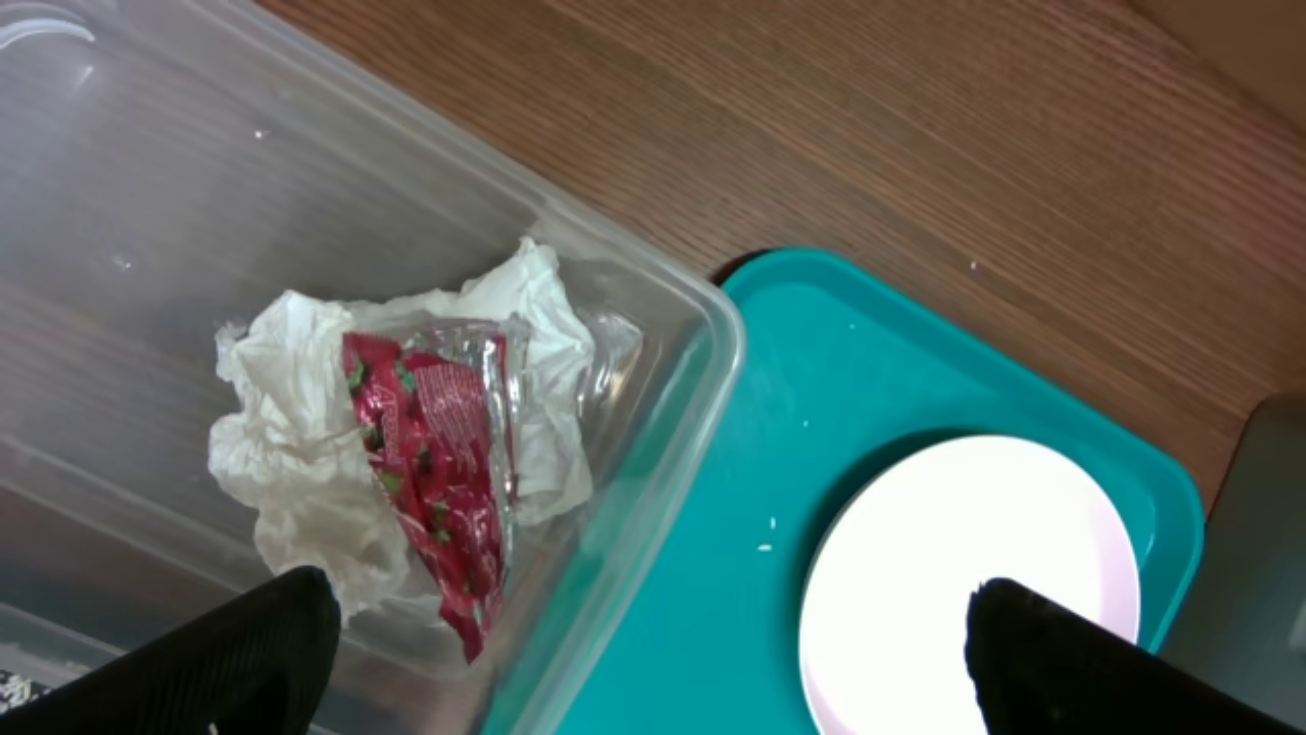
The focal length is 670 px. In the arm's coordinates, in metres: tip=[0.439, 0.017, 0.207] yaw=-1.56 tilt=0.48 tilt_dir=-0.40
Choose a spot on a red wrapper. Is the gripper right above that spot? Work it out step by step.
Red wrapper: at (433, 384)
Where the gripper would land: (563, 442)
Error right in the image ≈ -0.048 m
Error up in the image ≈ 0.025 m
Image right, in the arm's axes = (cos(yaw), sin(yaw)) = (cos(-1.56), sin(-1.56)) = (0.011, -1.000)
Image up, in the arm's axes = (-sin(yaw), cos(yaw)) = (1.000, 0.011)
Move = error right · image right + error up · image up = -0.048 · (0.011, -1.000) + 0.025 · (1.000, 0.011) = (0.024, 0.048) m
New position = tip + move = (0.439, 0.017) + (0.024, 0.048) = (0.463, 0.065) m
Length of the move = √(0.024² + 0.048²) = 0.054 m
Lined up (within 0.02 m)? 0.054 ≥ 0.02, so no
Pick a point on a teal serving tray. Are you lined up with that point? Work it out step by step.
Teal serving tray: at (868, 380)
Where the gripper would land: (563, 442)
Error right in the image ≈ 0.152 m
Error up in the image ≈ 0.024 m
Image right, in the arm's axes = (cos(yaw), sin(yaw)) = (cos(-1.56), sin(-1.56)) = (0.011, -1.000)
Image up, in the arm's axes = (-sin(yaw), cos(yaw)) = (1.000, 0.011)
Move = error right · image right + error up · image up = 0.152 · (0.011, -1.000) + 0.024 · (1.000, 0.011) = (0.026, -0.152) m
New position = tip + move = (0.439, 0.017) + (0.026, -0.152) = (0.465, -0.135) m
Length of the move = √(0.026² + (-0.152)²) = 0.154 m
Lined up (within 0.02 m)? 0.154 ≥ 0.02, so no
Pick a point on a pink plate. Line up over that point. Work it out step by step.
Pink plate: at (986, 509)
Where the gripper would land: (563, 442)
Error right in the image ≈ 0.218 m
Error up in the image ≈ -0.040 m
Image right, in the arm's axes = (cos(yaw), sin(yaw)) = (cos(-1.56), sin(-1.56)) = (0.011, -1.000)
Image up, in the arm's axes = (-sin(yaw), cos(yaw)) = (1.000, 0.011)
Move = error right · image right + error up · image up = 0.218 · (0.011, -1.000) + (-0.040) · (1.000, 0.011) = (-0.038, -0.218) m
New position = tip + move = (0.439, 0.017) + (-0.038, -0.218) = (0.401, -0.201) m
Length of the move = √((-0.038)² + (-0.218)²) = 0.221 m
Already lined up (within 0.02 m)? 0.221 ≥ 0.02, so no
